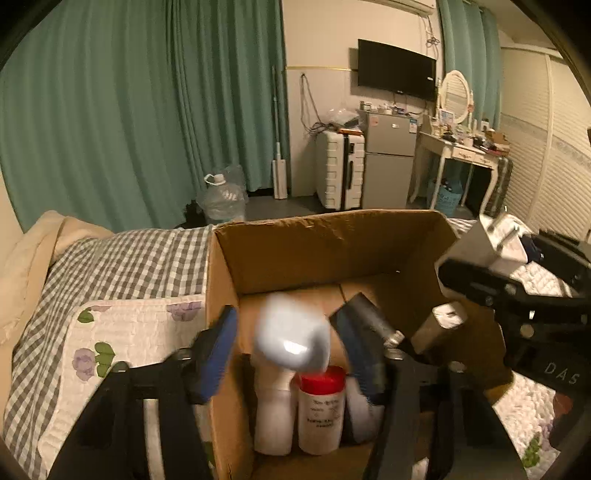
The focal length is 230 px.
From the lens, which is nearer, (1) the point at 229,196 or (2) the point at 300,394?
(2) the point at 300,394

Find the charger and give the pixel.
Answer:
(476,243)

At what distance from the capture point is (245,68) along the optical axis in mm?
1382

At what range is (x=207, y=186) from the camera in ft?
4.377

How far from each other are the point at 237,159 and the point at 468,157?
1.975 m

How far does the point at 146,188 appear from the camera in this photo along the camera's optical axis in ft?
4.035

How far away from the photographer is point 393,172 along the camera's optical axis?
1493 mm

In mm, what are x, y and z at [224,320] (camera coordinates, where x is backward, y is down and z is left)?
(-102, 32, 30)

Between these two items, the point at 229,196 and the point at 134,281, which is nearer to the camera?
the point at 134,281

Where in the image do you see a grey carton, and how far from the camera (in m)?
(440,329), 0.153 m

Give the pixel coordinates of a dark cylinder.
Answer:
(369,317)

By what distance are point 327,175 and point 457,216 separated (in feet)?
4.432

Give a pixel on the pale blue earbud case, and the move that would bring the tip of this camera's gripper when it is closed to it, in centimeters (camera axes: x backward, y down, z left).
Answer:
(292, 342), offset (2.8, 0.8, -0.3)

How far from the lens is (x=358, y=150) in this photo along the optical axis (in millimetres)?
1376

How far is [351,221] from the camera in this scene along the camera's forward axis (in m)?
0.184

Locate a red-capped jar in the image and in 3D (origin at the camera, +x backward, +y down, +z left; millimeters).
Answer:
[321,410], at (-135, 115, -25)

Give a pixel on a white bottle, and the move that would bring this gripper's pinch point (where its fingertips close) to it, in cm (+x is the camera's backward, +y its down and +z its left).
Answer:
(275,413), offset (-1.7, 9.2, 0.9)

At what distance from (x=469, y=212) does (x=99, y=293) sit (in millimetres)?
2643

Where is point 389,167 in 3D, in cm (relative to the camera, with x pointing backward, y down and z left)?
(-146.8, -62.9, -75.3)

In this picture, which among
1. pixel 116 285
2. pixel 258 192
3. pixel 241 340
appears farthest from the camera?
pixel 258 192

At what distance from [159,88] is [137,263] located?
1.688 m

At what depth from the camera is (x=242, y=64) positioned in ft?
4.401

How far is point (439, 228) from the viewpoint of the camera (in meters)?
0.193
